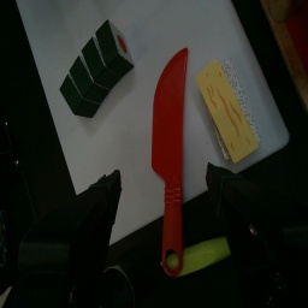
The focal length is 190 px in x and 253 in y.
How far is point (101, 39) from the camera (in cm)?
21.2
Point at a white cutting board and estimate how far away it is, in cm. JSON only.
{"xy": [132, 168], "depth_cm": 24.0}
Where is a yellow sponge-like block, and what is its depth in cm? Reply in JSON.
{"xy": [229, 108], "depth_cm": 17.0}
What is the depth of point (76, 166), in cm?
27.3
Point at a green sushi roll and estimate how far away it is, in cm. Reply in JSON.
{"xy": [95, 75], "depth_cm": 21.7}
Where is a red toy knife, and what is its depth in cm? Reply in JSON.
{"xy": [167, 151], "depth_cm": 21.9}
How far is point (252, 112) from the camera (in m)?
0.188
